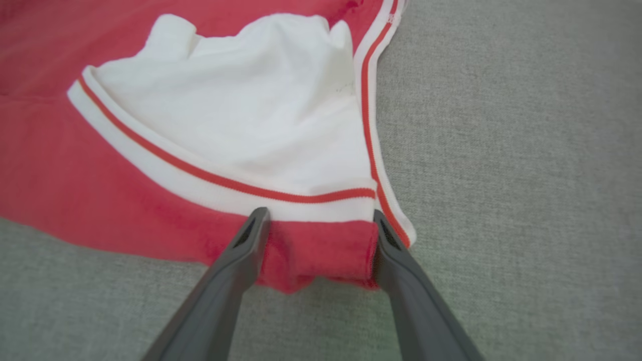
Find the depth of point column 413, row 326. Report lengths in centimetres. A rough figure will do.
~6 cm
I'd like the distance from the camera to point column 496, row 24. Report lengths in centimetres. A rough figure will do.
~17 cm
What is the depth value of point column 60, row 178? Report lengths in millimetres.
~112 mm
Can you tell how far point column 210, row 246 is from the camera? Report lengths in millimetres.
~100 mm
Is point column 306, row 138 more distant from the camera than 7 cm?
Yes
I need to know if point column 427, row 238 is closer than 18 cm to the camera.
Yes
